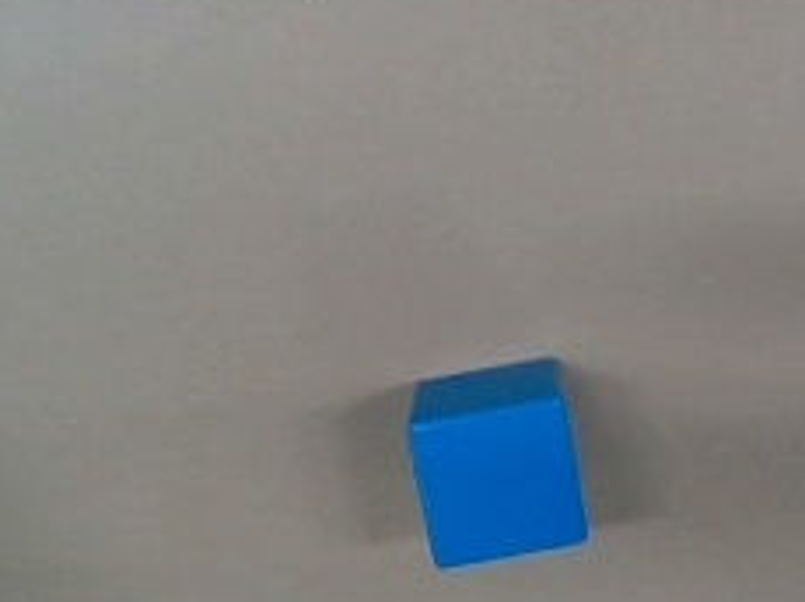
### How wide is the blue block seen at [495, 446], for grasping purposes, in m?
I'd say 0.048m.

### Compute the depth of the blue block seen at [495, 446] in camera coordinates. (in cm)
42.4cm, roughly.

